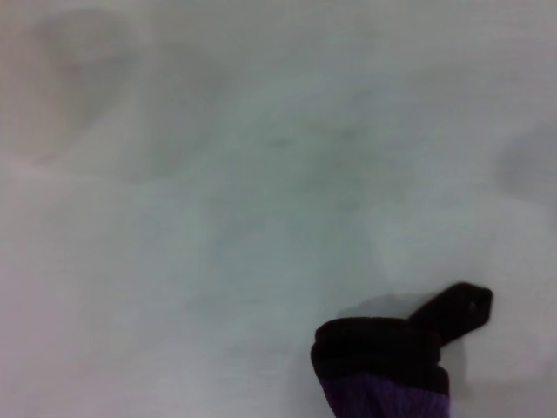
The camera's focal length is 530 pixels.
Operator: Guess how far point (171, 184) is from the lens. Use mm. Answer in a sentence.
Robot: Relative to the camera, point (171, 184) sits at a depth of 259 mm.
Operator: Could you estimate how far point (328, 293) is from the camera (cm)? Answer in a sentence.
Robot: The depth of point (328, 293) is 23.8 cm.
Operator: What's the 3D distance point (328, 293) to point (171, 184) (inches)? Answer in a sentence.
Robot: distance from point (328, 293) to point (171, 184) is roughly 3.6 in
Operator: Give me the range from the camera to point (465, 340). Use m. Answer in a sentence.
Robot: The estimated depth of point (465, 340) from the camera is 0.226 m.
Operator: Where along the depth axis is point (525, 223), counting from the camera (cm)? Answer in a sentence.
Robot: Measured from the camera, point (525, 223) is 22.7 cm away.
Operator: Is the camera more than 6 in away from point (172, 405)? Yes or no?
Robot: Yes.
